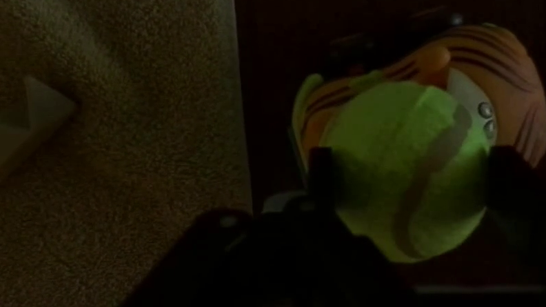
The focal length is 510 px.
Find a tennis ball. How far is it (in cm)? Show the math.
Position in the image: (405, 139)
Opposite edges: (390, 82), (431, 256)
Size in the image = √((431 - 390)² + (256 - 82)²) = 179 px
Real size ≈ 5.9 cm
Depth = focal length × real size / size in the image = 510 × 5.9 / 179 = 16.8 cm
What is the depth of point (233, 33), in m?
0.26
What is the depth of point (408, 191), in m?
0.16
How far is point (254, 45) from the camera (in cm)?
26.1
